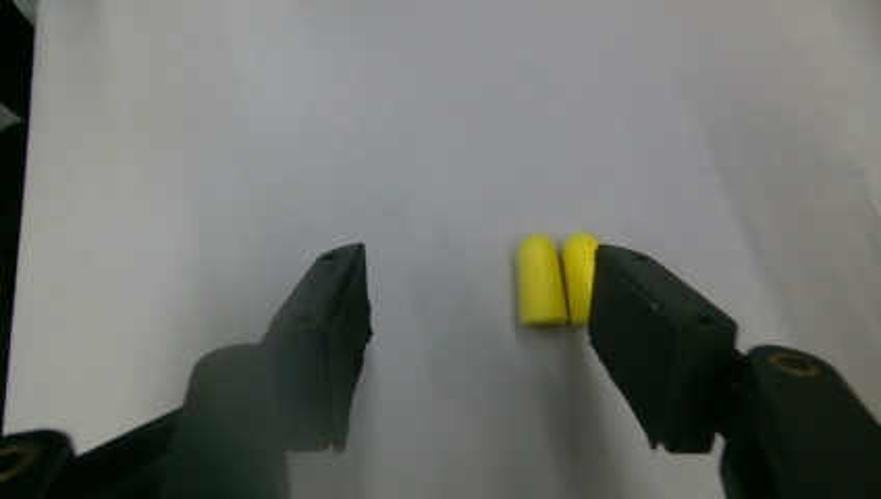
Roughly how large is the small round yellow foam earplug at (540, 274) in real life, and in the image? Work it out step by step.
True span: about 2.5 cm
Edge pixels: (538, 233), (543, 322)
Span in pixels = sqrt((543 - 538)^2 + (322 - 233)^2) = 89 px
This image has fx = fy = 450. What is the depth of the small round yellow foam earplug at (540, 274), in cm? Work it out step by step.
Depth = focal length * true span / span in pixels = 450 * 2.5 / 89 = 12.6 cm
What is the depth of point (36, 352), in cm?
13.6
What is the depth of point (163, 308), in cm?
13.6
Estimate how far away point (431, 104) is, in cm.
14.8
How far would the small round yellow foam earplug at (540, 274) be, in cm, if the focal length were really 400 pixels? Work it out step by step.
Depth = focal length * true span / span in pixels = 400 * 2.5 / 89 = 11.2 cm
